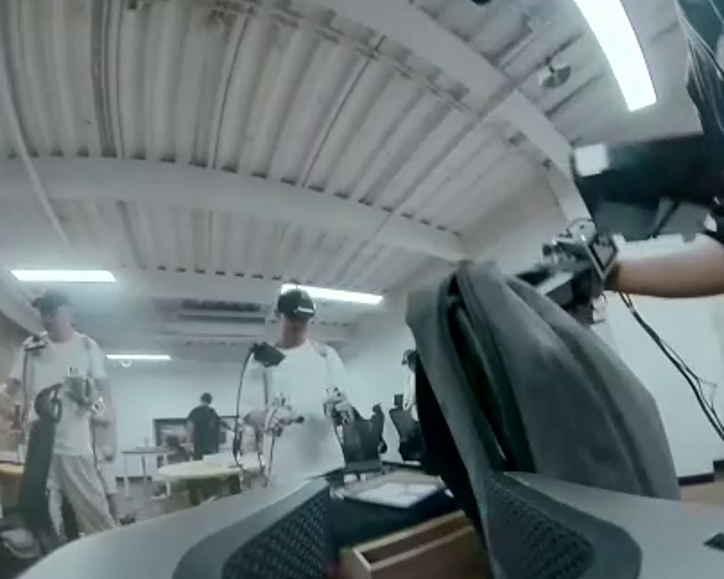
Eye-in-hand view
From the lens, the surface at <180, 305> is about 3.8 m away.
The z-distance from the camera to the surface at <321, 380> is 1.2 m.
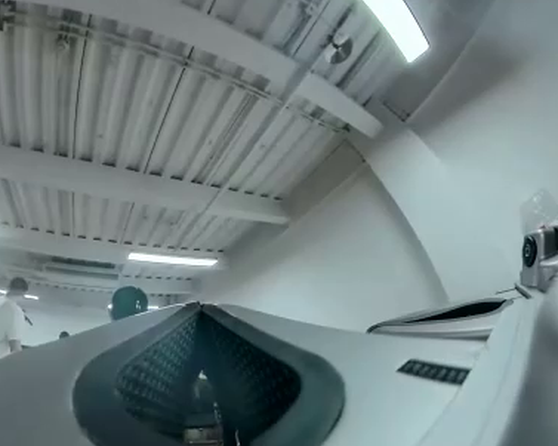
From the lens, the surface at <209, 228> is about 3.3 m away.
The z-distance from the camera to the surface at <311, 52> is 1.5 m.
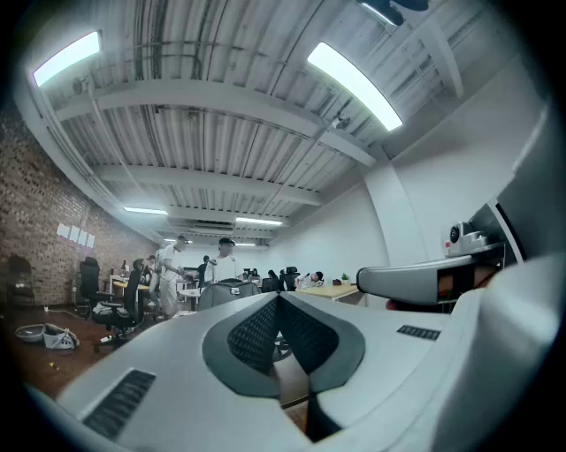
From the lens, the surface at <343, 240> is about 2.6 m away.
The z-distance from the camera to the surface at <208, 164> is 2.1 m.
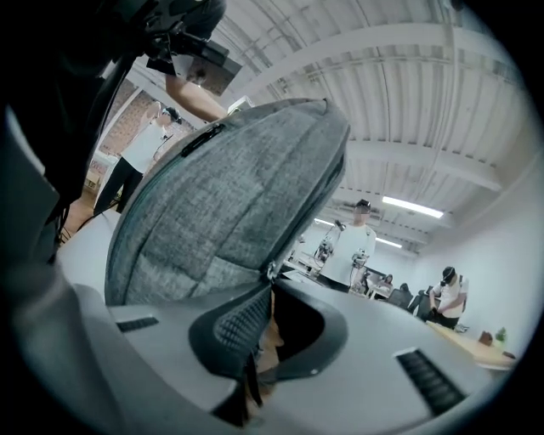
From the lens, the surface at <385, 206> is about 2.6 m away.
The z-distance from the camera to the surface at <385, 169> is 1.9 m.
